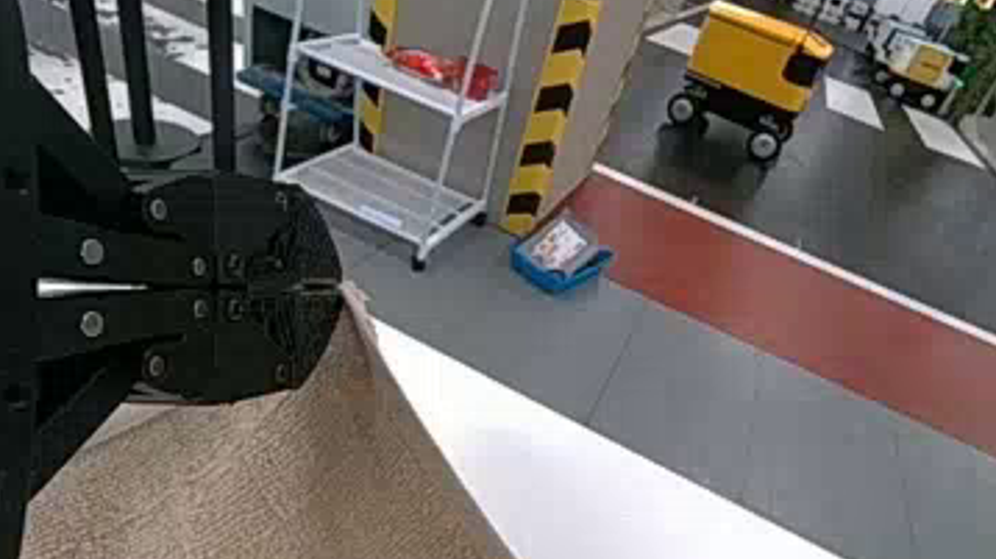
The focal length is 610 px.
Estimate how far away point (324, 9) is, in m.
2.006
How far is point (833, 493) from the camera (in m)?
1.515
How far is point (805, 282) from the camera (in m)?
2.483
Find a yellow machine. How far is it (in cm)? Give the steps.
Position in the image: (760, 59)
Endpoints: (692, 56), (804, 104)
Apparent size = sqrt((804 - 692)^2 + (104 - 56)^2) = 122 px
Real size ≈ 70.3 cm
Distance = focal length * real size / apparent size = 610 * 70.3 / 122 = 351.5 cm
